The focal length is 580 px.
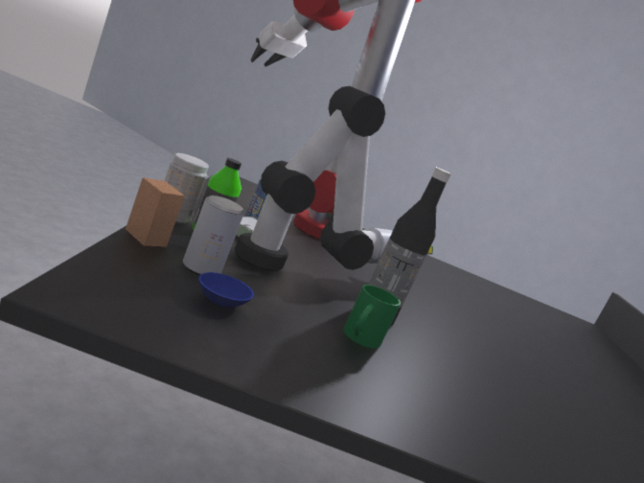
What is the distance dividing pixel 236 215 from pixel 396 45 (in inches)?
27.83

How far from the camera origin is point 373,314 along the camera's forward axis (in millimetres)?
929

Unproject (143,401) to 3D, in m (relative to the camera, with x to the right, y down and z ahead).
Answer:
(-0.556, 0.497, 1.820)

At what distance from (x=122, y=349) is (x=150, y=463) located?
3.447 ft

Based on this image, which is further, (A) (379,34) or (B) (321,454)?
(B) (321,454)

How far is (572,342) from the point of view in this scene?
4.931ft

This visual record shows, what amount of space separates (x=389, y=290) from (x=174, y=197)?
1.342 ft

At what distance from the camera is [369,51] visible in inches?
54.64

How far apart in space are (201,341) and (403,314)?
529 mm

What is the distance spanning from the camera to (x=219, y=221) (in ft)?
3.018

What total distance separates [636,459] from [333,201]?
830mm

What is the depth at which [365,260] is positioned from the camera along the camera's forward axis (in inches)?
44.96

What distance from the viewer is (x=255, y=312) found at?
2.946ft

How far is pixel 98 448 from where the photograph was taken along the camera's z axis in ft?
5.130

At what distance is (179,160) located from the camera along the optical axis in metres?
1.106

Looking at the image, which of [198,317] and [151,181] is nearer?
[198,317]

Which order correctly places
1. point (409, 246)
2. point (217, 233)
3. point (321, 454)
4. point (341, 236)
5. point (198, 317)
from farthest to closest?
point (321, 454)
point (341, 236)
point (409, 246)
point (217, 233)
point (198, 317)

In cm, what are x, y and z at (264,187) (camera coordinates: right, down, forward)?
(-10.7, -10.2, 109.5)

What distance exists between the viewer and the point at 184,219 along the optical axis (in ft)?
3.751

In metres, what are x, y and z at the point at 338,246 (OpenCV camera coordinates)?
(0.032, 0.010, 1.109)

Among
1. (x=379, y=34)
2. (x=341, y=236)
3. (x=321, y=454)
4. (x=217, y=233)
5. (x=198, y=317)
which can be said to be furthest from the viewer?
(x=321, y=454)

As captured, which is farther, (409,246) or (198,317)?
(409,246)

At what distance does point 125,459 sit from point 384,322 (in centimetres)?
99.4
